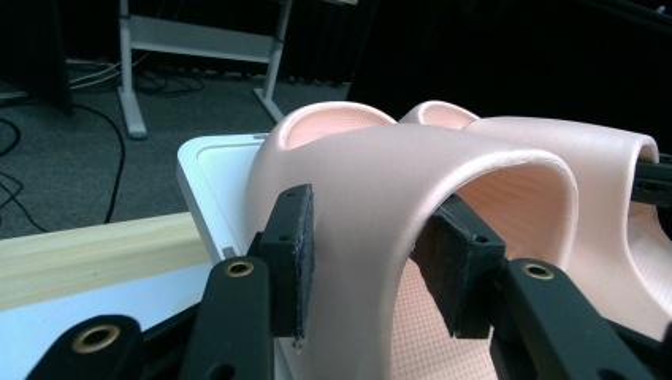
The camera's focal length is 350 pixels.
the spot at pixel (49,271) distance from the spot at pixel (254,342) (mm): 352
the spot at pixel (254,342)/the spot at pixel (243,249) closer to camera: spot at pixel (254,342)
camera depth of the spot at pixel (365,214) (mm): 83
